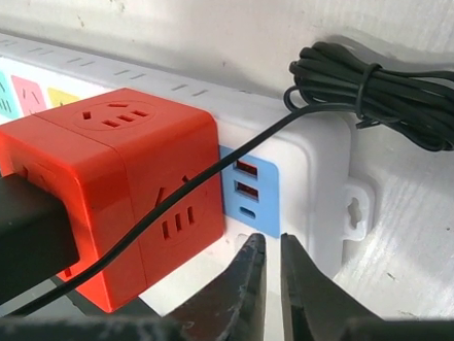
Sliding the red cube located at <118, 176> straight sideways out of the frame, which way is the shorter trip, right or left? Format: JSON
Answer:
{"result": "left"}
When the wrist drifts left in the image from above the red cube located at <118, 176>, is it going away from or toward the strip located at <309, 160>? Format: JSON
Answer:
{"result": "away from"}
